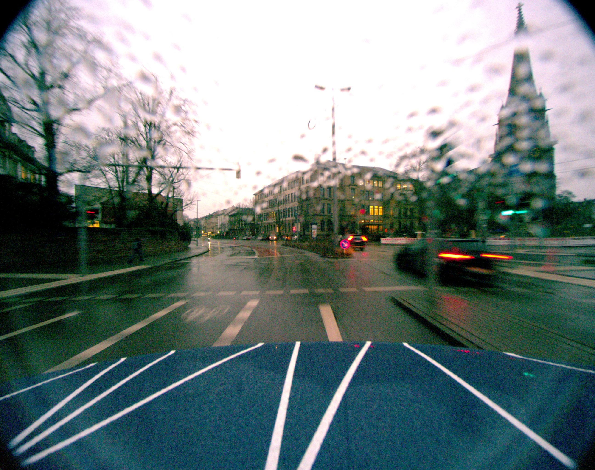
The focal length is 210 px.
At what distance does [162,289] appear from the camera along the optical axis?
726 centimetres

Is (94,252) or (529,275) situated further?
(94,252)

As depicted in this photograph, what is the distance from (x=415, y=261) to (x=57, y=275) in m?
15.5

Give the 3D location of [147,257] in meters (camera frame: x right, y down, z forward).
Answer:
(-12.98, 1.73, 17.98)

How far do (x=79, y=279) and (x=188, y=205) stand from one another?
25.9 m

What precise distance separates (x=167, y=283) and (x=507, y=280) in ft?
35.4

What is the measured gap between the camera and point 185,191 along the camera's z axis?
32.1 metres

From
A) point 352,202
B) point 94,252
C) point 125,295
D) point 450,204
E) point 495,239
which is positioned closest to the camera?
point 125,295

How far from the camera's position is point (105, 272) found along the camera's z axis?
11.2 meters

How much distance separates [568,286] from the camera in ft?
22.1

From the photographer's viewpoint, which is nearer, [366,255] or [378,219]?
[366,255]

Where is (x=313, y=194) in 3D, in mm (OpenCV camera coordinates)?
(3993, -11545, 56455)

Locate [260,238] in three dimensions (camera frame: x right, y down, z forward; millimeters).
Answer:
(-13121, 447, 71630)

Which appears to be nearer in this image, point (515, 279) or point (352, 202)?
point (515, 279)

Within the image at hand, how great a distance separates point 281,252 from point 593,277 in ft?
60.4

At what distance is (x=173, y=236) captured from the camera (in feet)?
73.5

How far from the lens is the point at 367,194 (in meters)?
62.4

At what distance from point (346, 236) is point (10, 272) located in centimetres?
4798

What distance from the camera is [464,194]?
136 ft

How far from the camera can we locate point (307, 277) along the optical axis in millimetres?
8500

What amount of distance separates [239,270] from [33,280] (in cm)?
880

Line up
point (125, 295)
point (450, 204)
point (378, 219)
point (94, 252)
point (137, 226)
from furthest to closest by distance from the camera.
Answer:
1. point (378, 219)
2. point (450, 204)
3. point (137, 226)
4. point (94, 252)
5. point (125, 295)

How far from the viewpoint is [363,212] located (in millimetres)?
65212
